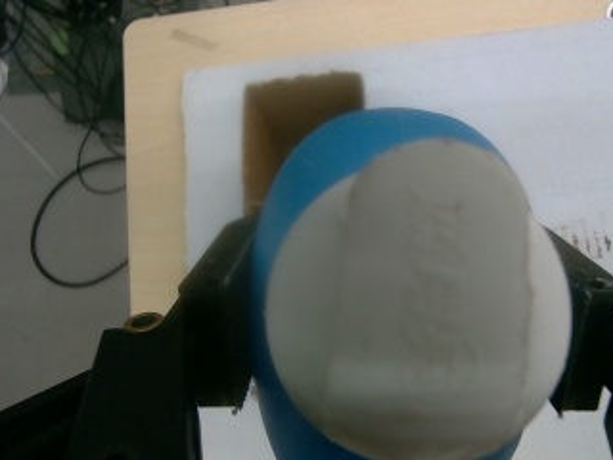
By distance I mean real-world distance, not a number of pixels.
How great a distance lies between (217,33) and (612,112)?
0.49 m

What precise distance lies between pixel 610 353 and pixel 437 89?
46.0 cm

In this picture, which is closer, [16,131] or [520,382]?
[520,382]

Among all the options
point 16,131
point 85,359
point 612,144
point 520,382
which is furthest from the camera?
point 16,131

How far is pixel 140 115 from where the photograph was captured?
55.9cm

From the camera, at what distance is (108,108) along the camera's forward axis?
4.128 ft

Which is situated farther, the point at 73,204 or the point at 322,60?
the point at 73,204

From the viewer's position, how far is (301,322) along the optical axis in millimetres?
67

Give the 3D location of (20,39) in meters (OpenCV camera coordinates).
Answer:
(-0.886, -0.593, 1.365)

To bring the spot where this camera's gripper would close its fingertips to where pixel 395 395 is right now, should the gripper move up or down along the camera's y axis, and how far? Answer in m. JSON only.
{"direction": "down", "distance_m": 0.017}

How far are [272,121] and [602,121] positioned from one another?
0.37m

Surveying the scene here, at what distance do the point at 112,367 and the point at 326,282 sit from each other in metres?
0.04

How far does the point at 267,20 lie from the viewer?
54.5 cm

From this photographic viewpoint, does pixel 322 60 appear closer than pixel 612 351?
No

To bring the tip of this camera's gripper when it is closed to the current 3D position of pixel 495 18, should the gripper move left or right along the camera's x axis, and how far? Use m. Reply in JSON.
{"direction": "right", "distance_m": 0.213}

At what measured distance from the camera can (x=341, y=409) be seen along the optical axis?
0.207 ft

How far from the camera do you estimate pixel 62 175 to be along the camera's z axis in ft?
4.28

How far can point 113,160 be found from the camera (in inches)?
50.43

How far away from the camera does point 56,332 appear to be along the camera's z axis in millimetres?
1260

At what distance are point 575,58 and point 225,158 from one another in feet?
1.42

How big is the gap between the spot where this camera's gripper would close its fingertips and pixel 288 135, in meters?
0.36

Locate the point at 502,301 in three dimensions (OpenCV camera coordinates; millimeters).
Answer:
(30, 11, 62)

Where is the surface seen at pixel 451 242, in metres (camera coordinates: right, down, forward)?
(0.023, 0.002, 0.064)

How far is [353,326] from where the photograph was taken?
0.06 meters

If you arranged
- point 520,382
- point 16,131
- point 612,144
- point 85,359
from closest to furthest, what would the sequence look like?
point 520,382
point 612,144
point 85,359
point 16,131

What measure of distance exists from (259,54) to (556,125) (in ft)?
1.22

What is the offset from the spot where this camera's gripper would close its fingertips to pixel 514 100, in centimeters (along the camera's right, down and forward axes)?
(22.4, -15.9, 35.4)
